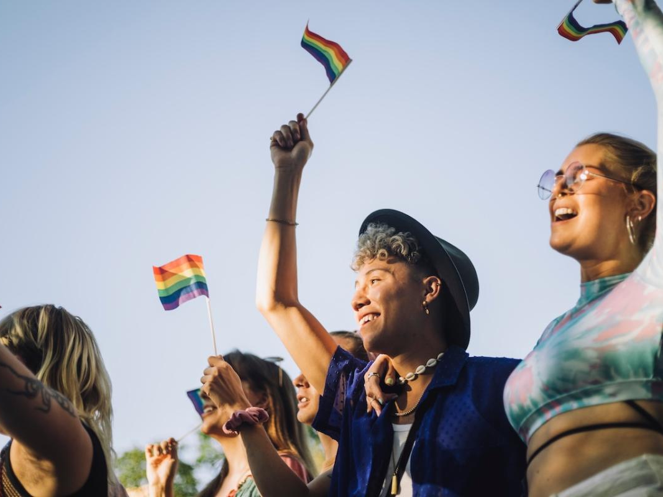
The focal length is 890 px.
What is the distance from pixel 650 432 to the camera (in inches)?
85.8

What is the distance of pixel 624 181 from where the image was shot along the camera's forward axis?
2.78 m

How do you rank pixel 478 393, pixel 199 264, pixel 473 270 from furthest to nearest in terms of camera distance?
pixel 199 264 > pixel 473 270 > pixel 478 393

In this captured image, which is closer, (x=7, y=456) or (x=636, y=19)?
(x=636, y=19)

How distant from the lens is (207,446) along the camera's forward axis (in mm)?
21043

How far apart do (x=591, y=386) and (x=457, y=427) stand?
3.10 ft

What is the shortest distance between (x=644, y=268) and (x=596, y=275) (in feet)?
1.17

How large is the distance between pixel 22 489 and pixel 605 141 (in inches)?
86.2

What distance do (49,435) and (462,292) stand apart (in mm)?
1772

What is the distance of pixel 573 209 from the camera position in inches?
110

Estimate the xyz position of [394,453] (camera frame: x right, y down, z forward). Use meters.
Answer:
(0.23, 0.74, 3.22)

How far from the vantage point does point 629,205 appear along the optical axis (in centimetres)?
274

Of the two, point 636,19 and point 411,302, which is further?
point 411,302

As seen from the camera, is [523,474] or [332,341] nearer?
[523,474]

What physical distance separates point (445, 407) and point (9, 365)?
152cm

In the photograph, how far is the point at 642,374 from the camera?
2216 millimetres

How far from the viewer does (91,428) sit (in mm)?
3101

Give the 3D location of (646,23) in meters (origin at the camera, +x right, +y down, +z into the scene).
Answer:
(0.84, -0.60, 2.37)

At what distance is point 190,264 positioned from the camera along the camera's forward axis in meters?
5.51

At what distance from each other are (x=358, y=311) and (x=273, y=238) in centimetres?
57

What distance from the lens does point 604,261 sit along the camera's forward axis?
105 inches

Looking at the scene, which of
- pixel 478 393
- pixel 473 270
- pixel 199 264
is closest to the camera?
pixel 478 393

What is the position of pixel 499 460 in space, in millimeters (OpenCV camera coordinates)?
(577, 727, 3033)
